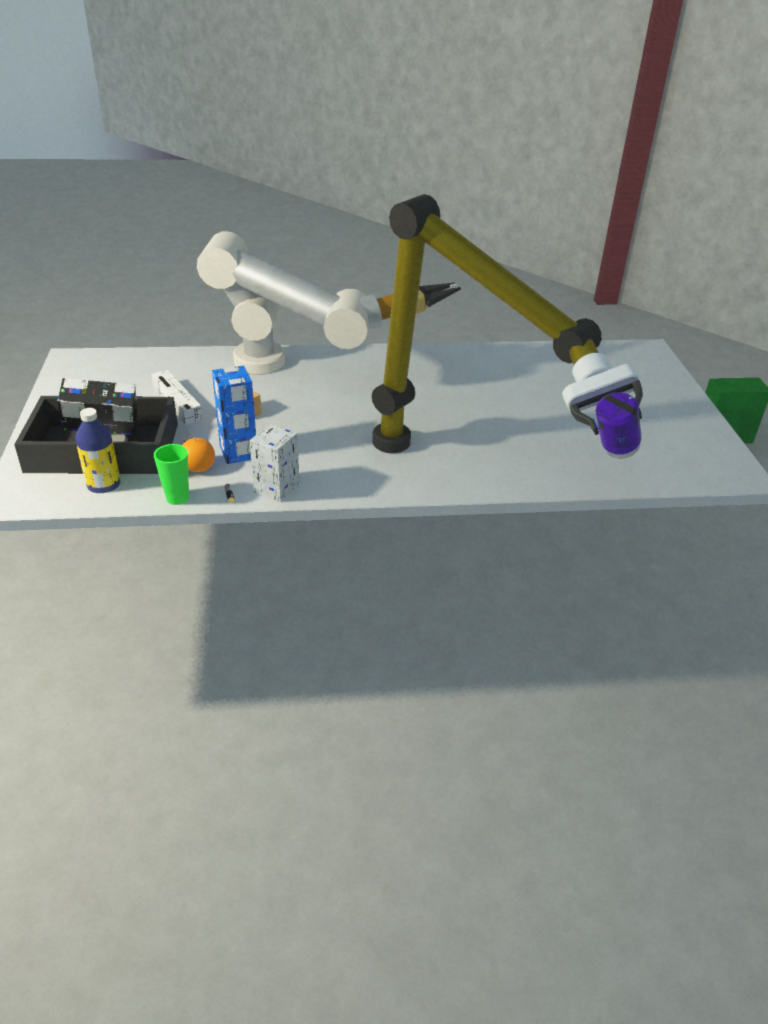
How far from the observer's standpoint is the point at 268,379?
7.061ft

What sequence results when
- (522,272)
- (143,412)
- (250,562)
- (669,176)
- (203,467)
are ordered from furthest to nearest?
(522,272), (669,176), (250,562), (143,412), (203,467)

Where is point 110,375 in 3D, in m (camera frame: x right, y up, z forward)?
(-0.697, 0.348, 2.142)

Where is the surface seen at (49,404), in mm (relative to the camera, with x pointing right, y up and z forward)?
(-762, 245, 1913)

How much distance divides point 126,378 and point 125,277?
227.5 cm

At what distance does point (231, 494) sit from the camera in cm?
174.5

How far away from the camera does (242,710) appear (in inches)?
82.90

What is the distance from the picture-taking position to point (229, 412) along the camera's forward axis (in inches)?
69.94

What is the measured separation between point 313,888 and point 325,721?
1.402ft

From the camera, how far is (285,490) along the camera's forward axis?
5.756 feet

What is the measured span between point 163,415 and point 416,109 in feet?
10.50

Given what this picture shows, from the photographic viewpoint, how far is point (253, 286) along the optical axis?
2.01m

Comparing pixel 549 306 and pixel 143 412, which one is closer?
pixel 549 306

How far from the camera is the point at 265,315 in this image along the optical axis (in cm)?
207.4

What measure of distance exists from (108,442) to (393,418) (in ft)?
1.99

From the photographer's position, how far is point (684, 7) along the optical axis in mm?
3342

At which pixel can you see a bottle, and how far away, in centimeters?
[97,454], 169.7 centimeters
